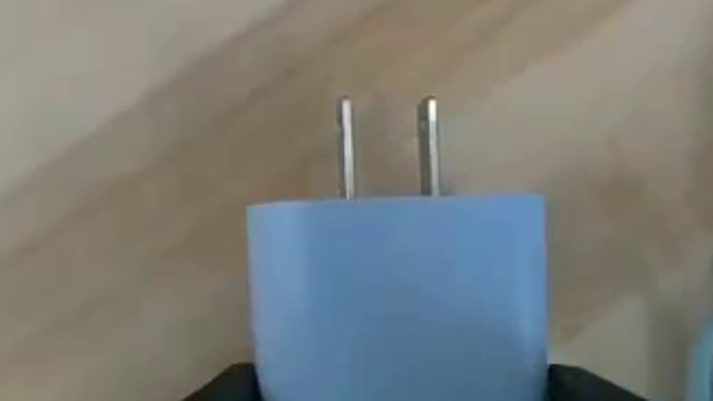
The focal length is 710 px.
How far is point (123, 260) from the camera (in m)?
0.115
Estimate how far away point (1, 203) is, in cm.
11.4
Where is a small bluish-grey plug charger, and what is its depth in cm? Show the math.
Pixel: (393, 338)
Edge pixels: (251, 314), (548, 306)
Apparent size = sqrt((548 - 251)^2 + (314 - 306)^2) = 297 px
Physical size: about 4.1 cm
Depth = focal length * physical size / apparent size = 710 * 4.1 / 297 = 9.8 cm
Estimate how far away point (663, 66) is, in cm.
12.1
